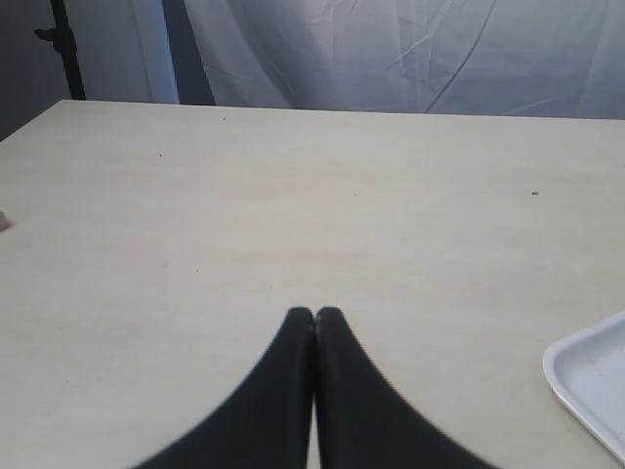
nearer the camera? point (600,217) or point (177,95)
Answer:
point (600,217)
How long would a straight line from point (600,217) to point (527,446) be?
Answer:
approximately 27.4 cm
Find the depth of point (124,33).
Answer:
approximately 104.0 cm
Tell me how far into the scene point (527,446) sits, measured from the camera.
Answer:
approximately 27.2 cm
